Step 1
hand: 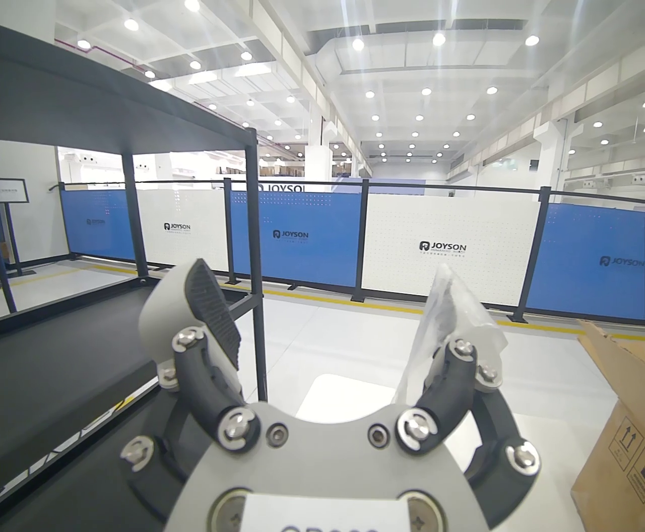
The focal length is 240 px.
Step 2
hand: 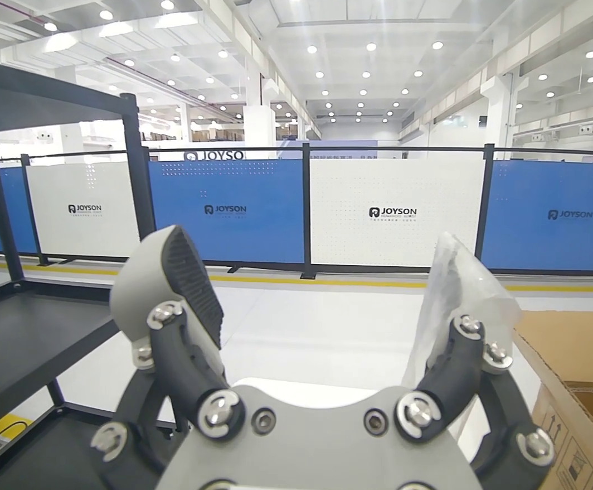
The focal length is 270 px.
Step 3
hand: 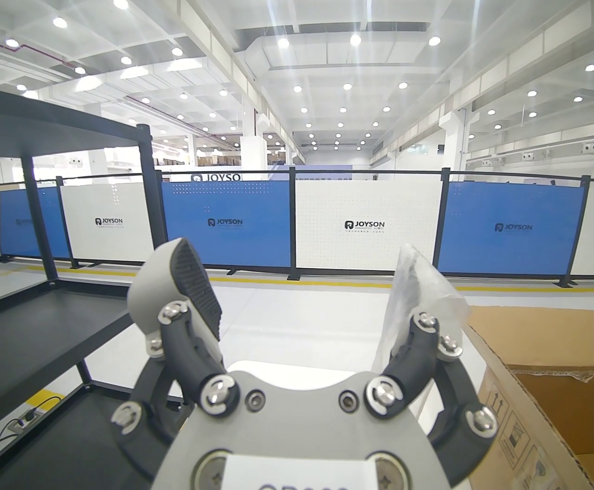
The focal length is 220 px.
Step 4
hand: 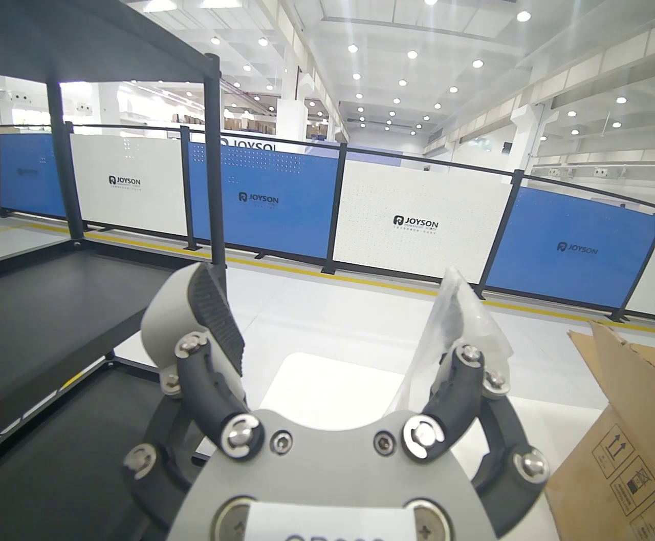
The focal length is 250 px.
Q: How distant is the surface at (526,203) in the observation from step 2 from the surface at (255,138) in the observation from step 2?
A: I get 8.11 metres.
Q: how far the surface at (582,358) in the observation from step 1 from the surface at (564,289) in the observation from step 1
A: ~0.67 metres
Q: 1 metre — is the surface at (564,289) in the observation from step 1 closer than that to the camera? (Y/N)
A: N
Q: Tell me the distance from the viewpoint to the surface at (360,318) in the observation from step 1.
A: Maybe 2.10 metres.
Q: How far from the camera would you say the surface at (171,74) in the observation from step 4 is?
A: 0.37 metres, roughly.
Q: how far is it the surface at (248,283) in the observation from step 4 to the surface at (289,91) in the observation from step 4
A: About 8.28 metres.
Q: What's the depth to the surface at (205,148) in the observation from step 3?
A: 9.69 metres from the camera.
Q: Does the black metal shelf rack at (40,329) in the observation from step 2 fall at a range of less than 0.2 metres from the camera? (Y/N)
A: N
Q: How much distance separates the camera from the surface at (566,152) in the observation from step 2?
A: The camera is 1.87 metres from the surface at (566,152) in the observation from step 2.
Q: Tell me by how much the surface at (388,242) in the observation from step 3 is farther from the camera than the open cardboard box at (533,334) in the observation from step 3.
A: The surface at (388,242) in the observation from step 3 is farther by 1.98 metres.
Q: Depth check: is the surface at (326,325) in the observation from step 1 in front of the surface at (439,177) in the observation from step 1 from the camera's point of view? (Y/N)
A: Y
